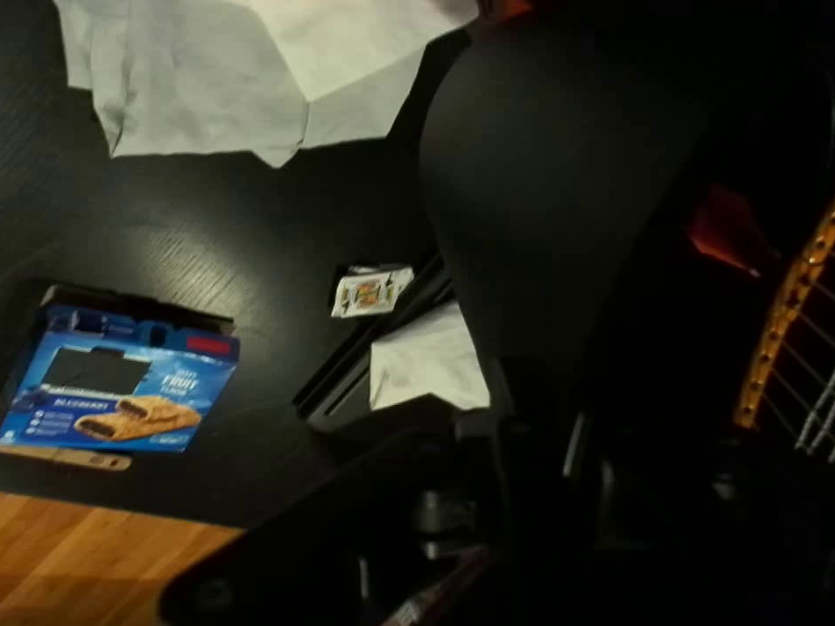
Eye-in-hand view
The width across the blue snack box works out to 19.8 centimeters.
